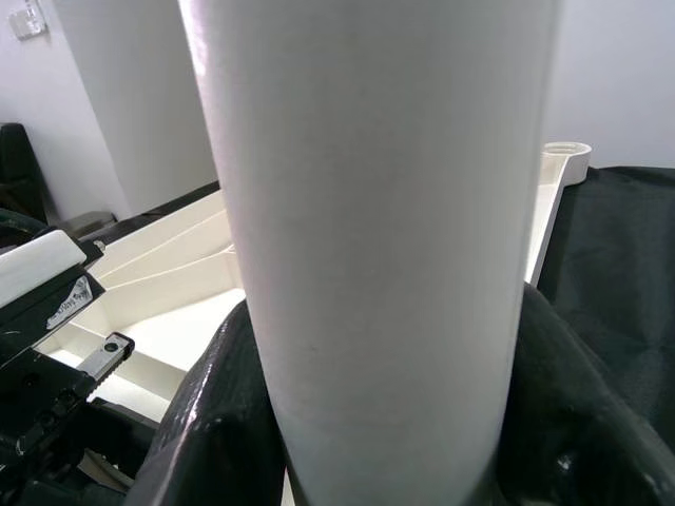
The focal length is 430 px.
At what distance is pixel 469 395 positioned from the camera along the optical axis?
0.180 feet

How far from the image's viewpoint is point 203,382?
6.1 cm

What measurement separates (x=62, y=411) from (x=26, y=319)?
1.86 inches

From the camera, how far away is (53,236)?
14.4 centimetres

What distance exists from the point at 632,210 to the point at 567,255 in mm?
140

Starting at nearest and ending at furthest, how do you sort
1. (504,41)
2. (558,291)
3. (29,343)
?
(504,41) < (29,343) < (558,291)

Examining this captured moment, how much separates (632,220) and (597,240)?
6.6cm

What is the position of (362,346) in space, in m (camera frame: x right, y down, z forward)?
(0.003, 0.012, 0.053)

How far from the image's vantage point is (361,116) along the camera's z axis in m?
0.047

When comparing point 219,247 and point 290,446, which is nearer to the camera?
point 290,446

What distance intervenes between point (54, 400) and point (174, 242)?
0.204m

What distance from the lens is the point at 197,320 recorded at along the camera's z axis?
29.2cm

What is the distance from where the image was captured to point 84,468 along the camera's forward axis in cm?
17.9

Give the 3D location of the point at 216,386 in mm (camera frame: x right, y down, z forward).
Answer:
(-17, 19, 60)

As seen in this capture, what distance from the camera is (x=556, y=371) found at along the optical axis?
5.7cm

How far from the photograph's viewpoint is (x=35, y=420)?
0.153 meters

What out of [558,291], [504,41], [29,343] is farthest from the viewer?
[558,291]

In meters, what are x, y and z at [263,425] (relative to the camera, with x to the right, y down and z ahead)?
(-0.010, 0.025, 0.060)

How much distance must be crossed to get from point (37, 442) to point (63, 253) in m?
0.068

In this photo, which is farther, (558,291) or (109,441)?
(558,291)

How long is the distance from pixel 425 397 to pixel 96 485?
165mm

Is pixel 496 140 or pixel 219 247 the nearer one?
pixel 496 140

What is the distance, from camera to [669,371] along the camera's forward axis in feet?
0.680
